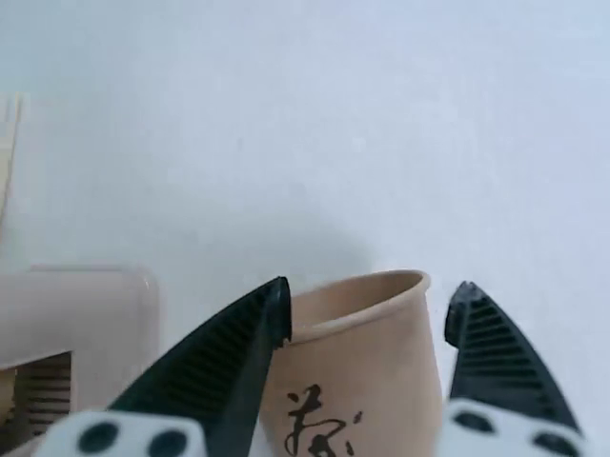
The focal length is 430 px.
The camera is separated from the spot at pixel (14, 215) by 8 in.
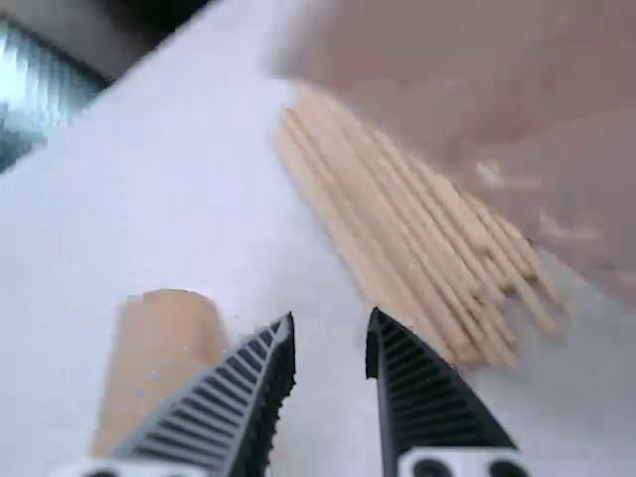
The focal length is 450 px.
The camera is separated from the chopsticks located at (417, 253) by 8 in.
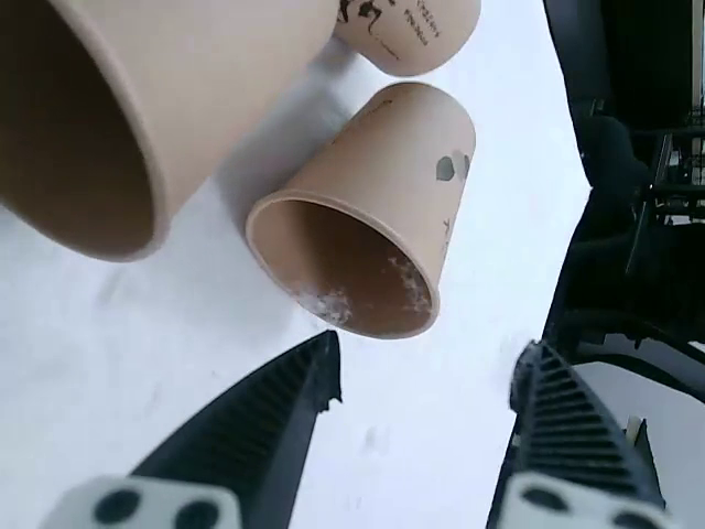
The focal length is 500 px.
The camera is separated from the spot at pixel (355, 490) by 11 in.
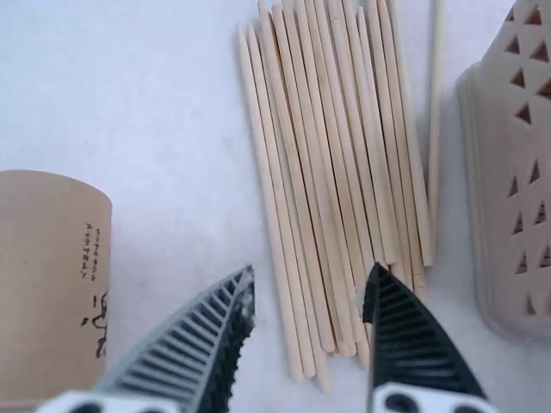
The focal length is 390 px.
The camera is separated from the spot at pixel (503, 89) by 7 in.
